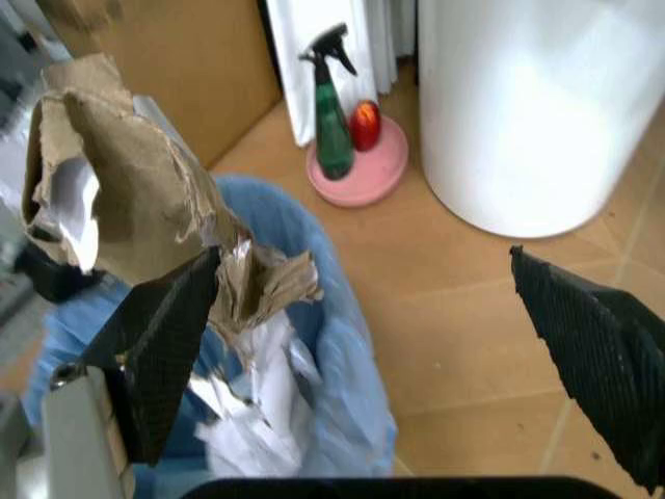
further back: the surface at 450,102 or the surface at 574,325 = surface at 450,102
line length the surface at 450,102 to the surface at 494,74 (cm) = 8.5
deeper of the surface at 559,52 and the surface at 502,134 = surface at 502,134
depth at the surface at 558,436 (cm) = 42.4
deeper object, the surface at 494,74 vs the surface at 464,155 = surface at 464,155
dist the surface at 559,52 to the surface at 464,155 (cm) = 17.0
